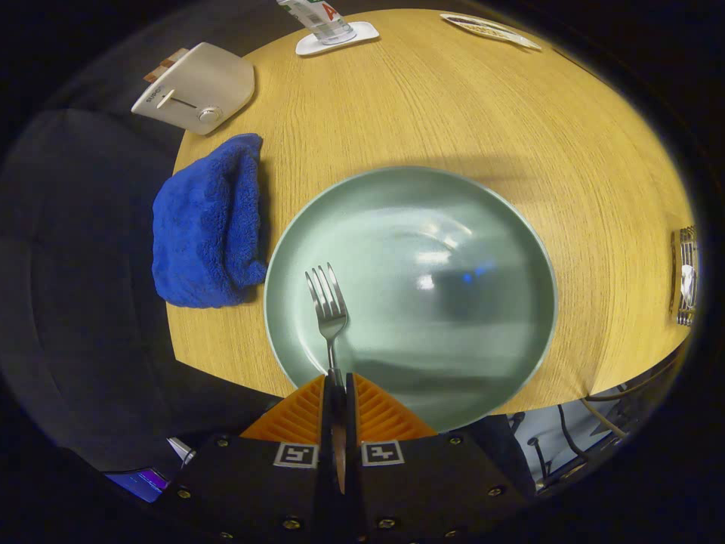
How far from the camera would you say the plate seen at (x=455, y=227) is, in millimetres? 155
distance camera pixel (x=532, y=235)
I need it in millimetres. 118
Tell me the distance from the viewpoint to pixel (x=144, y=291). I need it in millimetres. 370
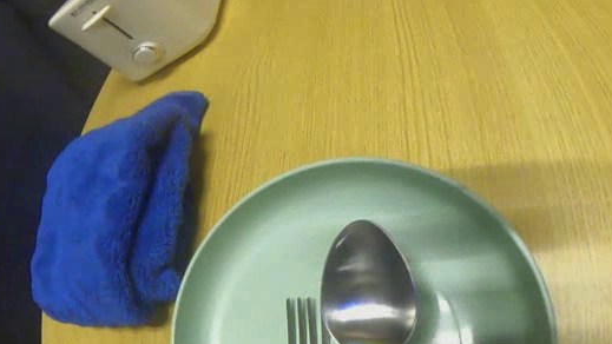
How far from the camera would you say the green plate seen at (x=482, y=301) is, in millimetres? 153
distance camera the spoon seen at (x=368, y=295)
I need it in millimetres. 139
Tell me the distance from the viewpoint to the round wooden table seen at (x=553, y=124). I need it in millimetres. 194
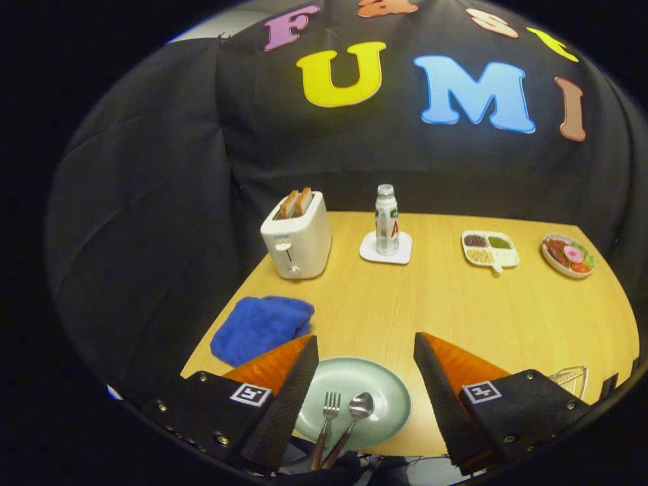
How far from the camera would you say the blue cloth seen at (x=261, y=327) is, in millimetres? 367
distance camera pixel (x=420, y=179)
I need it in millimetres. 671
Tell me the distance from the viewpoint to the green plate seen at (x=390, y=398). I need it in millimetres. 244
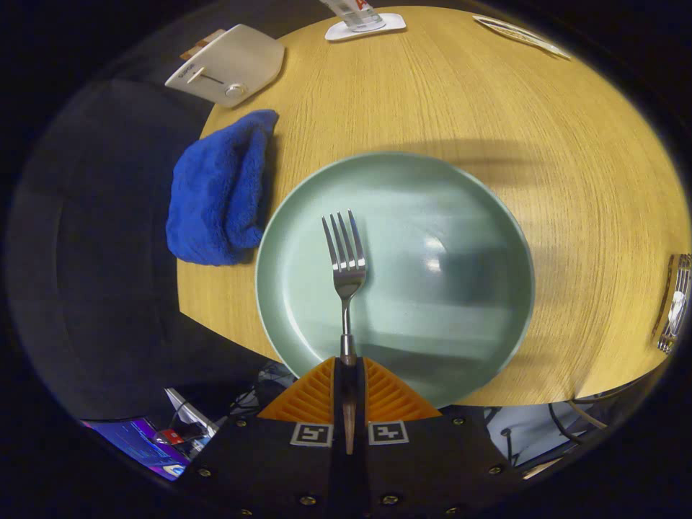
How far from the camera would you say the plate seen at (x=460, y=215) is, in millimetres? 138
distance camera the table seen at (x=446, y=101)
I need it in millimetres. 150
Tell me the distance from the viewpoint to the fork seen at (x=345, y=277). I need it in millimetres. 163
